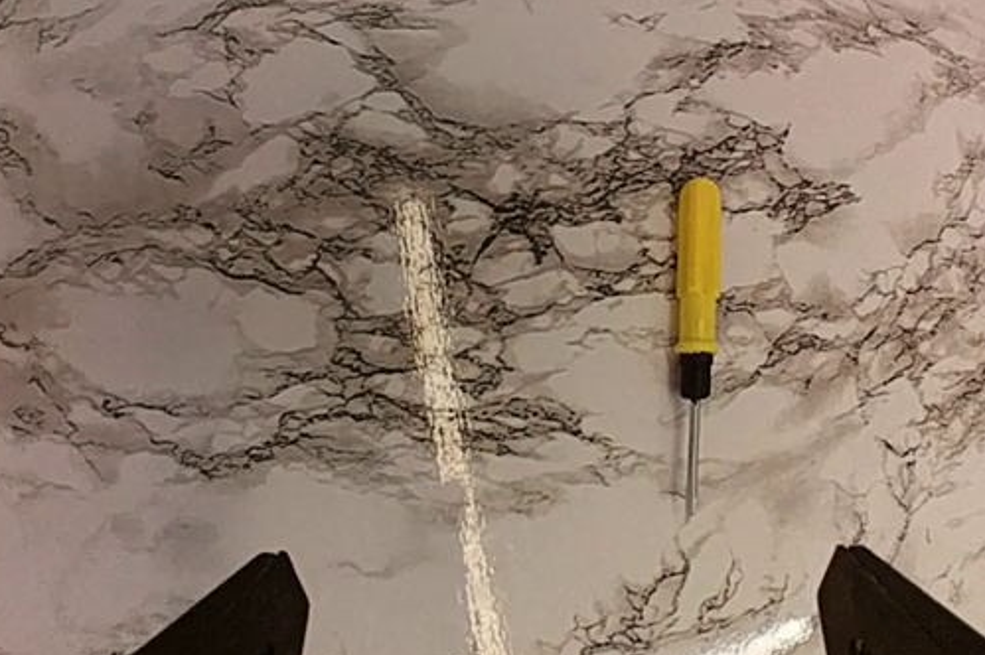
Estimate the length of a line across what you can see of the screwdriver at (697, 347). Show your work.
True size ~ 14.3 cm
Edge pixels: (697, 178), (697, 502)
Size in pixels = 502 - 178 = 324 px
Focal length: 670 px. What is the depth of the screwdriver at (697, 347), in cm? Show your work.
Distance from the camera = focal length * true size / size in pixels = 670 * 14.3 / 324 = 29.6 cm
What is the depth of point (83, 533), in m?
0.188
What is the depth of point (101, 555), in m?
0.188
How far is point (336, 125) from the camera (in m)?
0.265
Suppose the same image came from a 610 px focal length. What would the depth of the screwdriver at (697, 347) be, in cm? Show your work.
Distance from the camera = focal length * true size / size in pixels = 610 * 14.3 / 324 = 26.9 cm
